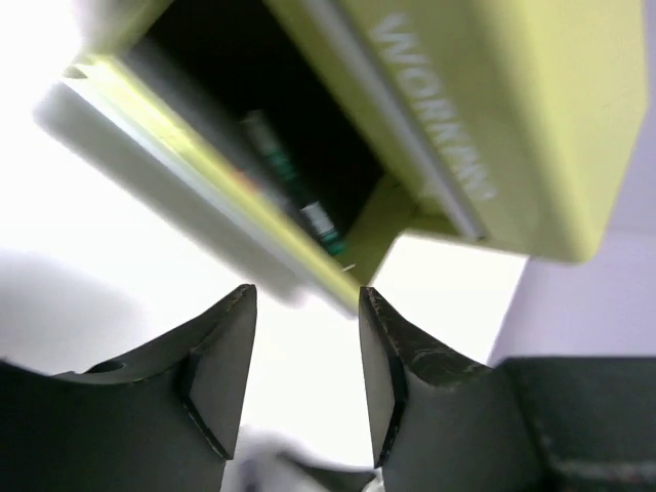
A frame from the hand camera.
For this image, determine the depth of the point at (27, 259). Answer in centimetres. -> 22.6cm.
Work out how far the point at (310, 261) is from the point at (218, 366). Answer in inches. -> 6.7in.
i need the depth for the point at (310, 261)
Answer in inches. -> 10.6in.
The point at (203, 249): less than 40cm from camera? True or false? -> True.
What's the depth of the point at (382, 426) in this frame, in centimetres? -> 9.4cm.
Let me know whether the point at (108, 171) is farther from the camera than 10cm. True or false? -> True.
